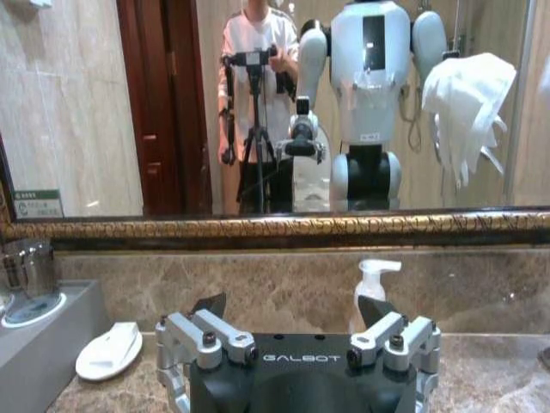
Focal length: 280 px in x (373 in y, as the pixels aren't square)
The camera sees the surface at (46, 255) at a depth of 16.7 inches.
From the viewpoint of this photo, the surface at (411, 249) is 16.9 inches away.
Of the surface at (337, 317) and the surface at (271, 52), nearest the camera position is the surface at (337, 317).
From where the picture was taken, the surface at (247, 103) is about 53.9 inches away.
